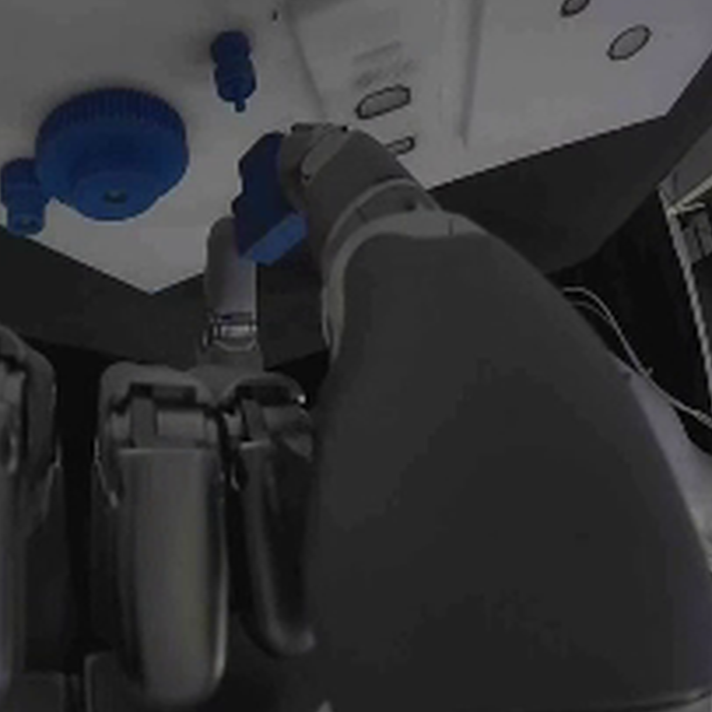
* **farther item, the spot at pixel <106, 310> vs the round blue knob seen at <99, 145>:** the spot at pixel <106, 310>
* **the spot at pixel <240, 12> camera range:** 132 millimetres
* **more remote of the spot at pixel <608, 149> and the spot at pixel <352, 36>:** the spot at pixel <608, 149>
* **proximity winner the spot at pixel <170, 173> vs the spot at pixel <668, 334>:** the spot at pixel <170, 173>
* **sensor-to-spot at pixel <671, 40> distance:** 187 millimetres
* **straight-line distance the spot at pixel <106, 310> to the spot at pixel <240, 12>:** 251 millimetres
